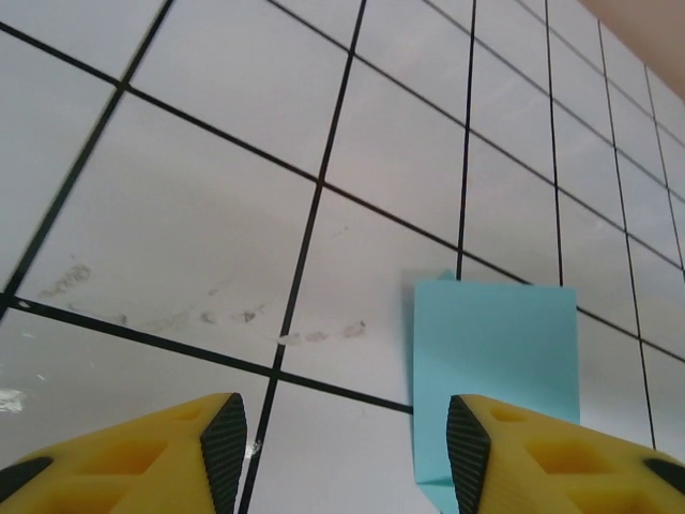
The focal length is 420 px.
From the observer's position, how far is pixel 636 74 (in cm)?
51.9

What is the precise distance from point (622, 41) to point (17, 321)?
67.7 centimetres

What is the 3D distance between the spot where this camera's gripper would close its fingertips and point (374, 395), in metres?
0.112

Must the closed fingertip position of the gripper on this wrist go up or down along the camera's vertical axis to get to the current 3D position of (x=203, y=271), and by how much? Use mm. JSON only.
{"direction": "up", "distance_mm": 29}

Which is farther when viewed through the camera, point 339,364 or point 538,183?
point 538,183

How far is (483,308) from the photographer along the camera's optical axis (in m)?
0.224

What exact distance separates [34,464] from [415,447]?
0.173 metres

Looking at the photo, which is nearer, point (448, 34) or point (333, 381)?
point (333, 381)

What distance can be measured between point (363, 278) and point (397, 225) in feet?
0.139

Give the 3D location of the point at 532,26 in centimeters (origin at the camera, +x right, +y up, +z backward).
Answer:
(18.7, 22.7, -40.9)

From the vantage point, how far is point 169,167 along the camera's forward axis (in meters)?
0.183

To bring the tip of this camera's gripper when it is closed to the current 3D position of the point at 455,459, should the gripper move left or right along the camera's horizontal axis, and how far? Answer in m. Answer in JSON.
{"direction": "right", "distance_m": 0.023}

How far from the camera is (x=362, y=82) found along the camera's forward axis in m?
0.261

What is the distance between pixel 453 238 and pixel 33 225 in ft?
0.693

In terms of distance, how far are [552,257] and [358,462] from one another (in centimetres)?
21.3

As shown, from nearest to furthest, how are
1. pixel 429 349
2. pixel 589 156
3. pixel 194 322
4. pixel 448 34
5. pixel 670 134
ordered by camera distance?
pixel 194 322 < pixel 429 349 < pixel 448 34 < pixel 589 156 < pixel 670 134

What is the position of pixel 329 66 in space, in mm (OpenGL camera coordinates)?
(-7, 114, -250)

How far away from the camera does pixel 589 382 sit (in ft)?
0.949

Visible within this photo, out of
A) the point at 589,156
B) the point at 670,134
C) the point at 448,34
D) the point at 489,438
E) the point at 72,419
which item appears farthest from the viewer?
the point at 670,134

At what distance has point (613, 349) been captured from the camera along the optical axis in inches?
12.47

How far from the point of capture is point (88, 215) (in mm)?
161

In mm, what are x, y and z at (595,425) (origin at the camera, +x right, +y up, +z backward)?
(170, -111, -279)

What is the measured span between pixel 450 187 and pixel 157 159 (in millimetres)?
176

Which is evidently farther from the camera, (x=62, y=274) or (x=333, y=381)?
(x=333, y=381)

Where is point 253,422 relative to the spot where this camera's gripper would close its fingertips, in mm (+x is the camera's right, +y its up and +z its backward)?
(-36, -31, -76)

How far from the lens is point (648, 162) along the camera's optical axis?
458 millimetres

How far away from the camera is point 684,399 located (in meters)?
0.348
